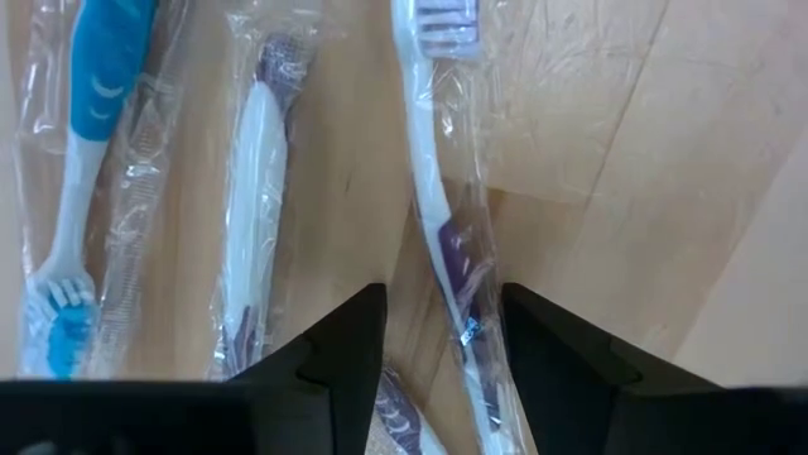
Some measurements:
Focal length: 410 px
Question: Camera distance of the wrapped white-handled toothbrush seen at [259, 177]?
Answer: 92 mm

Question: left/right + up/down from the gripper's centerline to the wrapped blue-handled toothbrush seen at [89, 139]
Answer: 77 mm left / 43 mm up

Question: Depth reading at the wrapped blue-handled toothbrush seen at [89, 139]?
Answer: 87 mm

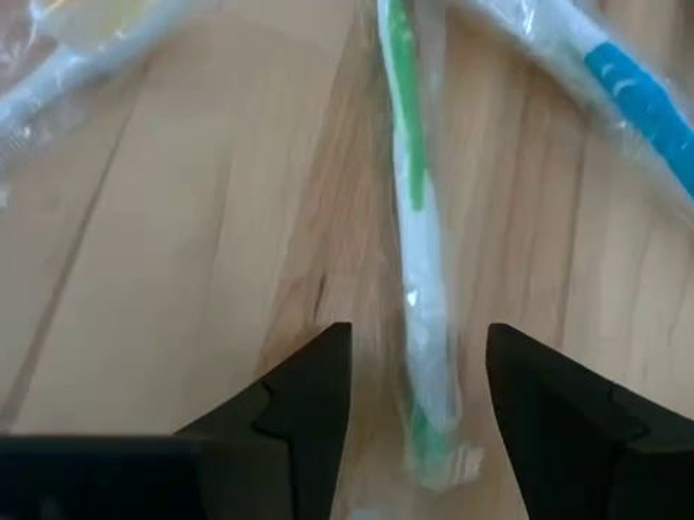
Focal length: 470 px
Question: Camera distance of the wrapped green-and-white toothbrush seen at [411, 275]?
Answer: 114 mm

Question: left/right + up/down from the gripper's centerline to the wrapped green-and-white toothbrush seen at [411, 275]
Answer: 2 mm left / 13 mm up

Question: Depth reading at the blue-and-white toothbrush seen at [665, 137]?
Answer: 126 mm

